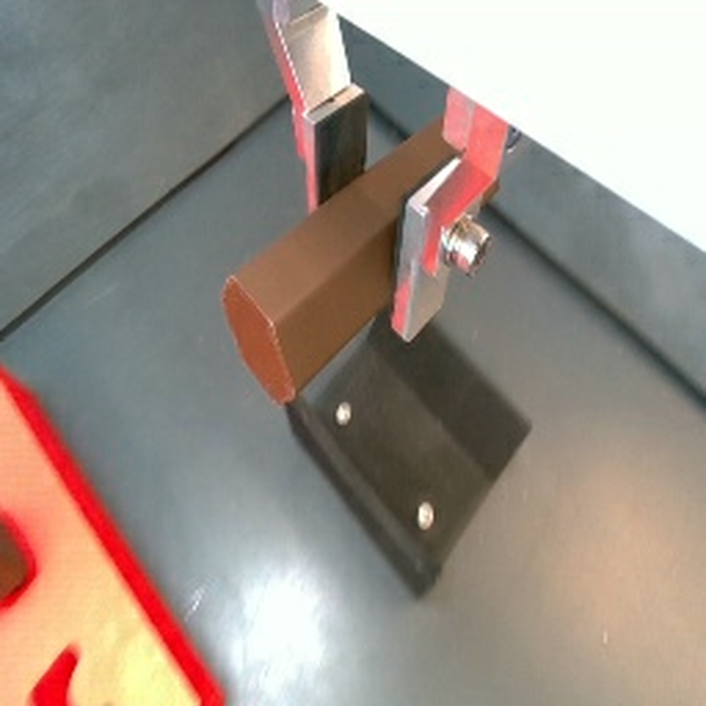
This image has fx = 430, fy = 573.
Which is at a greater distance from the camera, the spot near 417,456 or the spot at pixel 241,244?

spot at pixel 241,244

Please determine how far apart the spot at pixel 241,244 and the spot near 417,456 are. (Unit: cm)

20.2

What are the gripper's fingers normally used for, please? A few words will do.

Grasping and holding objects

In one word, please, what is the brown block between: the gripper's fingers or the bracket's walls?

Fingers

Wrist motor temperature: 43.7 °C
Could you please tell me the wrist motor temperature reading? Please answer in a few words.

43.7 °C

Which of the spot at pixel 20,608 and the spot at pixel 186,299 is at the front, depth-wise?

spot at pixel 20,608

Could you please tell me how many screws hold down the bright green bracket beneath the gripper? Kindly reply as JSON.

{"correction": "The bracket is black, not bright green", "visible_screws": 2}

